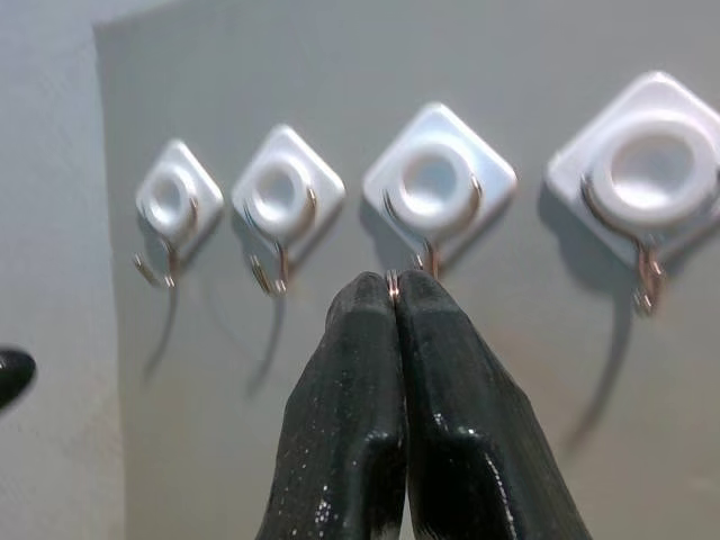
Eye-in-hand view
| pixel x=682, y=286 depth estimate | 4.7 inches |
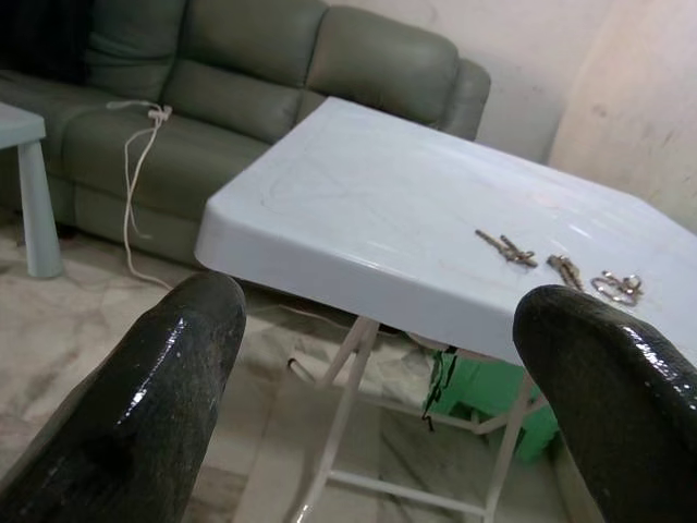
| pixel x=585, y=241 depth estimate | 21.3 inches |
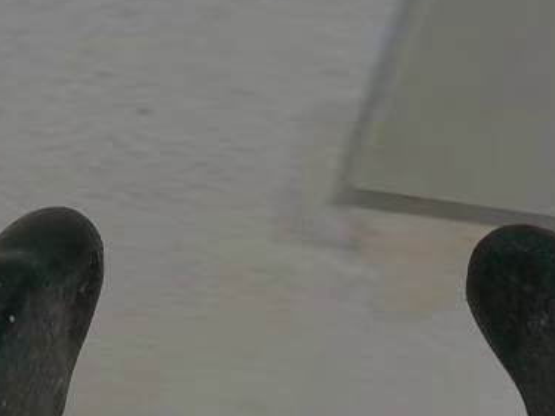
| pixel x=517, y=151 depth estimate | 8.8 inches |
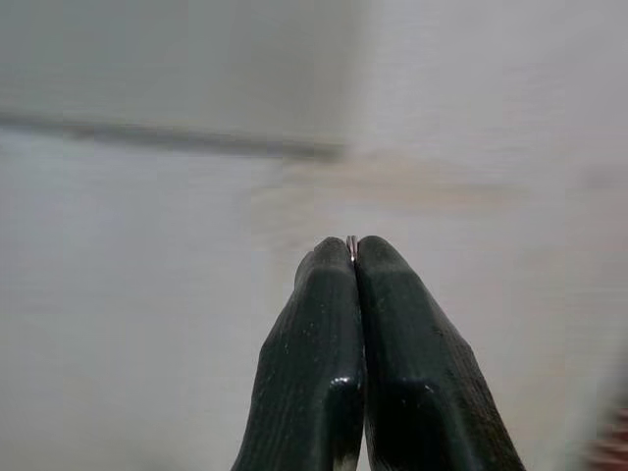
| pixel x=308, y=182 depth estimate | 12.1 inches |
